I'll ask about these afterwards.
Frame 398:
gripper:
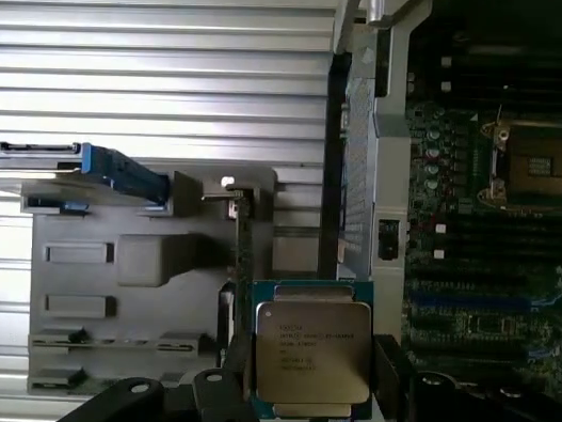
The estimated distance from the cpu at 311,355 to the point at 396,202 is 0.096 m.
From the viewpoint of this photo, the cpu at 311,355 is 0.139 m away.
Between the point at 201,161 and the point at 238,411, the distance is 0.307 m.
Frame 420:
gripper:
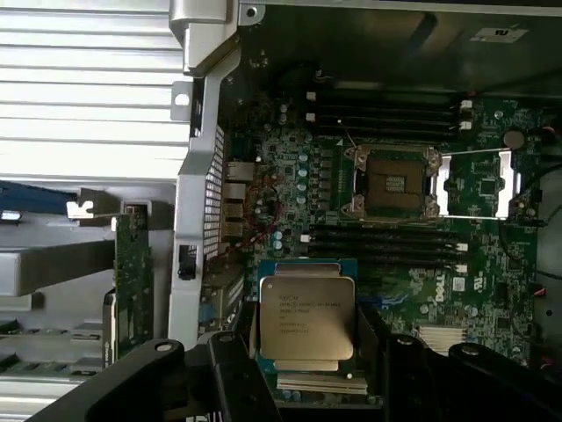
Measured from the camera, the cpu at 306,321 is 0.137 m away.
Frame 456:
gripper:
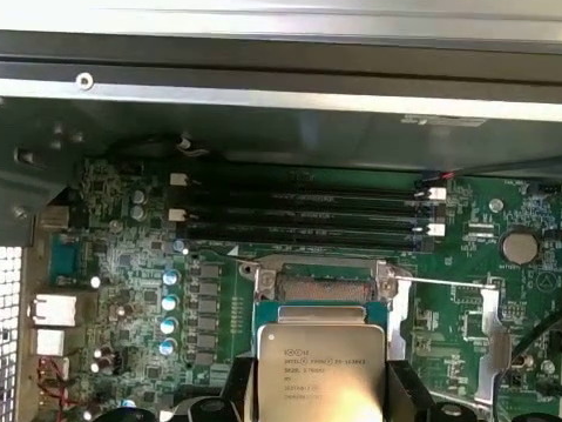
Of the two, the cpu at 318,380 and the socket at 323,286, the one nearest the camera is the cpu.
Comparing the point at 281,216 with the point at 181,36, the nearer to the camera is the point at 181,36.
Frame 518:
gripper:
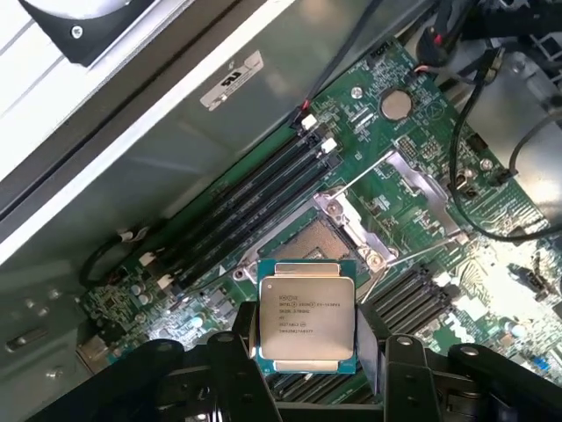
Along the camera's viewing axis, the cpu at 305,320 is 0.139 m out.
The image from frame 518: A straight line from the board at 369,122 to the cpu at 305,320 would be 0.160 m long.
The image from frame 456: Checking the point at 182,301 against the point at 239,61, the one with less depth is the point at 239,61.
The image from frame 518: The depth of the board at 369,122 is 0.244 m.
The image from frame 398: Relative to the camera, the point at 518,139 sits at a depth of 0.356 m.
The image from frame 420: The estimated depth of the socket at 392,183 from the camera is 0.343 m.
